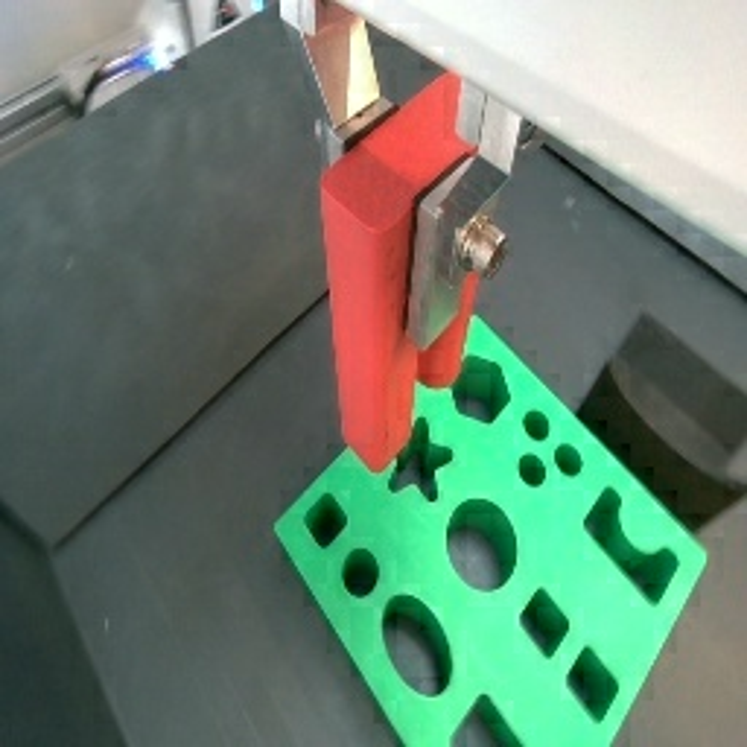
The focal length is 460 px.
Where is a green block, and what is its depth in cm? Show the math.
Location: (555, 646)
Edge pixels: (375, 691), (614, 460)
Apparent span = sqrt((614 - 375)^2 + (691 - 460)^2) = 332 px
True span ≈ 23.0 cm
Depth = focal length * true span / apparent span = 460 * 23.0 / 332 = 31.9 cm
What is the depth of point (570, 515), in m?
0.349
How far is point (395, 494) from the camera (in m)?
0.358
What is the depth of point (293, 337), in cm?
48.2
